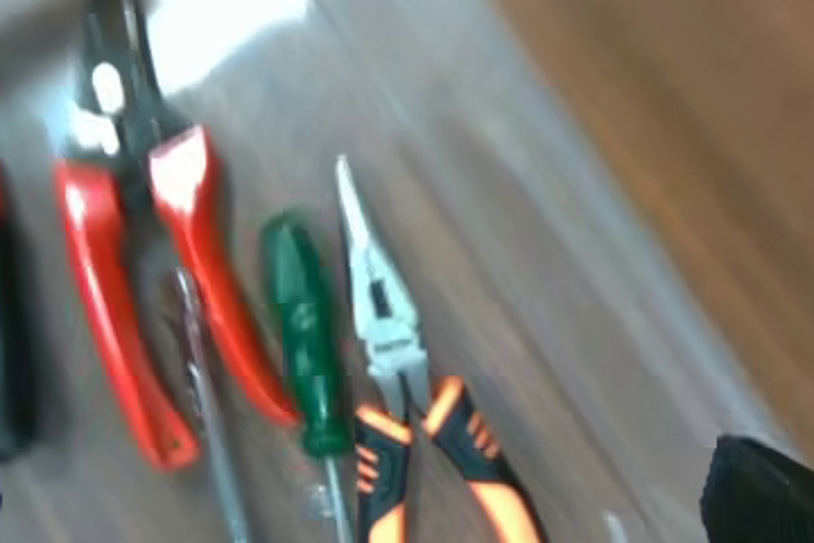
1. teleop check: sideways distance from claw to the green screwdriver?
left 16 mm
2. how much further forward from the fingertips to the green screwdriver
122 mm
